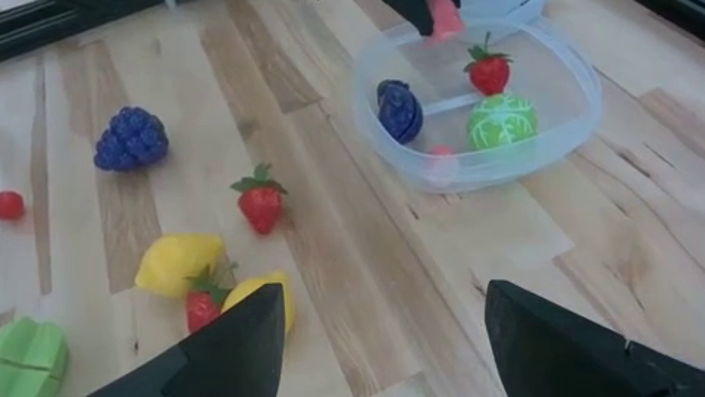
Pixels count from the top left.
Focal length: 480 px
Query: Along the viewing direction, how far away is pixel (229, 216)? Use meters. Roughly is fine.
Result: 0.38
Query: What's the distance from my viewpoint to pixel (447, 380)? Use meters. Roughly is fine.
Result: 0.28
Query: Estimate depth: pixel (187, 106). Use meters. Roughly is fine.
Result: 0.47
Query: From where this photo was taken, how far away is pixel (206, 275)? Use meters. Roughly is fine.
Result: 0.32
